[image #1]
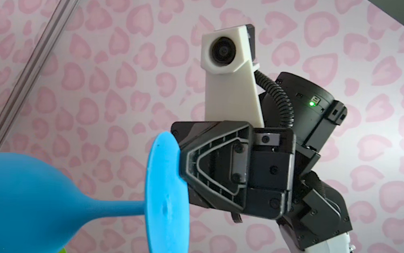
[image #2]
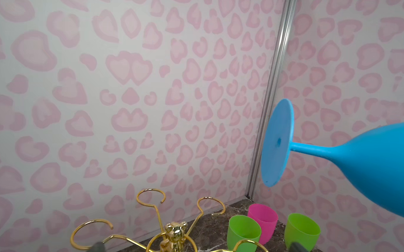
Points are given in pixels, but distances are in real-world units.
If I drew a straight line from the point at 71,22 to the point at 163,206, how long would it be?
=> 56.4 cm.
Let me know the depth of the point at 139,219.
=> 63.3 cm.
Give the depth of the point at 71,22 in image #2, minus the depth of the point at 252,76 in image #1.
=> 18.0 cm.
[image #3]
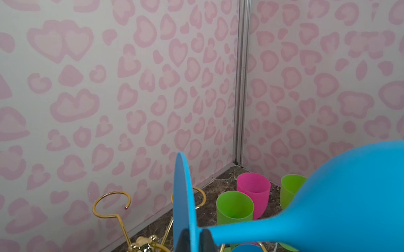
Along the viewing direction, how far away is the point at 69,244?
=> 55.3 cm.
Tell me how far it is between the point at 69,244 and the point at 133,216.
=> 17.5 cm.
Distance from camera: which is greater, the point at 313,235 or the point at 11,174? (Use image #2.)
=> The point at 313,235.
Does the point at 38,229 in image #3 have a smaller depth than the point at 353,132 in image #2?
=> Yes.
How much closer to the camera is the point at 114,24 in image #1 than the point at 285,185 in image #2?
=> 17.0 cm.
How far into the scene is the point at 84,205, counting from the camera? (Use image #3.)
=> 55.9 cm.
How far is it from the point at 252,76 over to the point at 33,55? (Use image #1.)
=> 65.3 cm.
